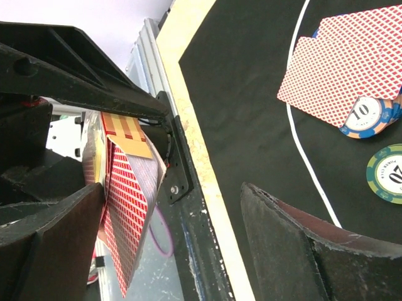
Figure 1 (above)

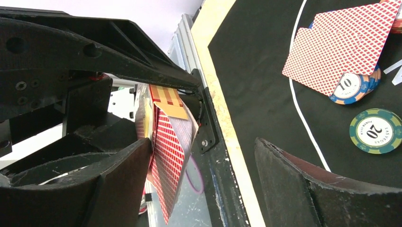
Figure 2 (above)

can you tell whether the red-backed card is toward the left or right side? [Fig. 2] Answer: right
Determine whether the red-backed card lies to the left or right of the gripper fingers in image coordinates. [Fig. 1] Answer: right
